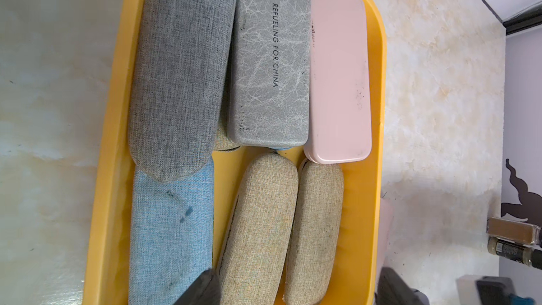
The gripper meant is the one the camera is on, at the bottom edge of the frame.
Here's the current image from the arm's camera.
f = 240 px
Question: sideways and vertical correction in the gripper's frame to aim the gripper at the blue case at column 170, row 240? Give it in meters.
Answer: Aligning the claw with the blue case at column 170, row 240 in the end effector's frame takes 0.095 metres left and 0.054 metres down.

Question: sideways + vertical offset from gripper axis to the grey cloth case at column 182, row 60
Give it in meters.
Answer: You'd go 0.073 metres left and 0.065 metres up.

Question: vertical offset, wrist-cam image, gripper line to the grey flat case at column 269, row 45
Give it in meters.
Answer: Roughly 0.070 metres up.

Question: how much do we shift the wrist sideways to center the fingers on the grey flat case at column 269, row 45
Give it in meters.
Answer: Should be 0.019 metres left.

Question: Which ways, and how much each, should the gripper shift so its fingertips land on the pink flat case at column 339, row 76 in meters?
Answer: The pink flat case at column 339, row 76 is 0.046 metres right, 0.041 metres up and 0.181 metres forward.

